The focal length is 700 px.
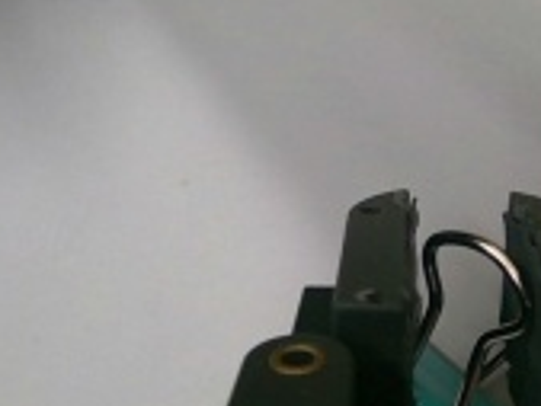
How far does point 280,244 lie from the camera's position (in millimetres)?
153

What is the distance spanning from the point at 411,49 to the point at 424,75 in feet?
0.034

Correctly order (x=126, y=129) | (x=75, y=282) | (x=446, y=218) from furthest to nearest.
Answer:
(x=126, y=129) > (x=75, y=282) > (x=446, y=218)

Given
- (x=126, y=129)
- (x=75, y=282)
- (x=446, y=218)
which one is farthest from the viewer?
(x=126, y=129)

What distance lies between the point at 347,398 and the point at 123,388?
0.094 m

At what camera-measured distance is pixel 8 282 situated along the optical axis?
175 millimetres

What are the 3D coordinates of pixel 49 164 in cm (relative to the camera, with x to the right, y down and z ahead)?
(-5.6, -1.0, 19.4)

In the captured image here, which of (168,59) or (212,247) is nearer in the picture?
(212,247)

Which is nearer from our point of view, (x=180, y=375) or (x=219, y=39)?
(x=180, y=375)

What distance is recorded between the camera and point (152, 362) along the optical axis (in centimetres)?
14.8

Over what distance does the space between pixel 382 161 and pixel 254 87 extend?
4.6cm

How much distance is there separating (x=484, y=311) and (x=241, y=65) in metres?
0.099

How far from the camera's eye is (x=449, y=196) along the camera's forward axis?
0.475 feet

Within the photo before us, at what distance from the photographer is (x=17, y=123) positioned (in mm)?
210

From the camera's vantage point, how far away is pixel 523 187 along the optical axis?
14.0cm

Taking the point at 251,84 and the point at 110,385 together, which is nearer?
the point at 110,385

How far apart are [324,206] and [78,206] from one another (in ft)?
0.211

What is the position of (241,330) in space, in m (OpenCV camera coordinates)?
(-0.005, 0.026, 0.145)

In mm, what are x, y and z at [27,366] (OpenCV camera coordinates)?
(-51, 35, 159)

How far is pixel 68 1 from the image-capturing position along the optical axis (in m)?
0.238

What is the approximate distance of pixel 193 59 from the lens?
0.200 m

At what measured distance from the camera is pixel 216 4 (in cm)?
21.1

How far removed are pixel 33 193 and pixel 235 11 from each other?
0.245ft
